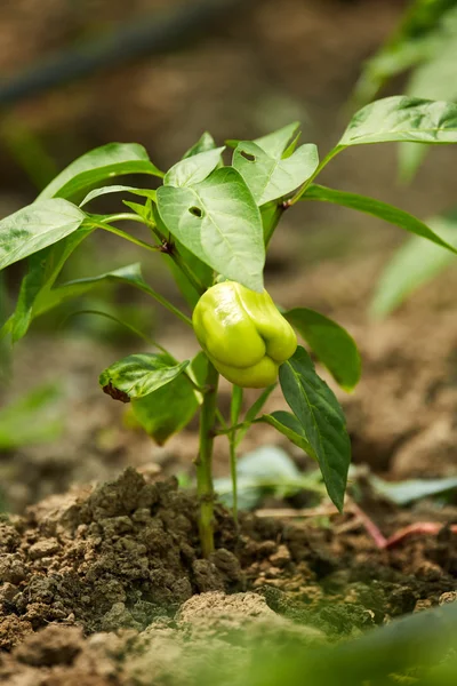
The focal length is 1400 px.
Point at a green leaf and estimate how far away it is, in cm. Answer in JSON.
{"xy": [319, 421], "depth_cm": 71.8}
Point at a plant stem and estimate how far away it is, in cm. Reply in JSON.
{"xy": [206, 462], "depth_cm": 77.9}
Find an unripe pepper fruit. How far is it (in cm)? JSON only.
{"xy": [243, 334], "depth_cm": 66.7}
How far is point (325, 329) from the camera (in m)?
0.81
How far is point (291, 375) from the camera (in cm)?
71.6
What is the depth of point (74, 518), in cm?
79.2
